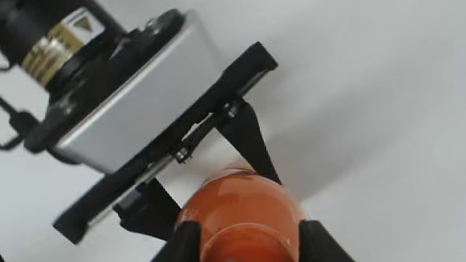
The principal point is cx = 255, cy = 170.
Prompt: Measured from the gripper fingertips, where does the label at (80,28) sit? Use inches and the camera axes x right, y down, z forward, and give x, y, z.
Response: [-3.3, -3.8, 2.8]

